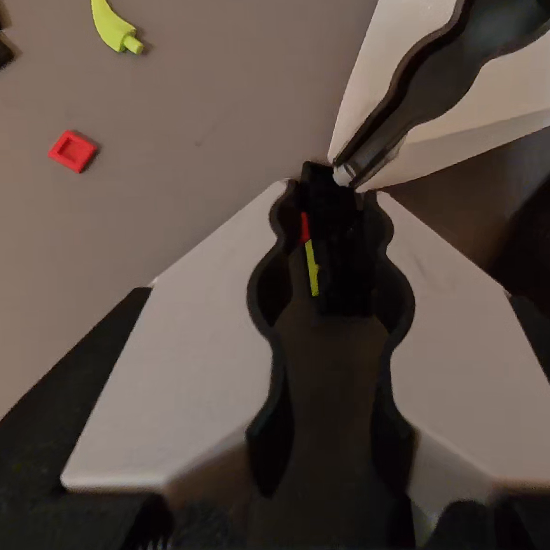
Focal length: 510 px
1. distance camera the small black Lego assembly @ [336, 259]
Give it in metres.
0.149 m
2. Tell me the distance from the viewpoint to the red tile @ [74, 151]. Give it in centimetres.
13.5 cm
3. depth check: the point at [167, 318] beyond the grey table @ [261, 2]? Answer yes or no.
no
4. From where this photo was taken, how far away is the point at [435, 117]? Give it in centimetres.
12.3 cm
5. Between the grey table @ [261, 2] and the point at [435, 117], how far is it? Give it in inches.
2.7 in
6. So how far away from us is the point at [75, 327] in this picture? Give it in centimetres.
13.5 cm
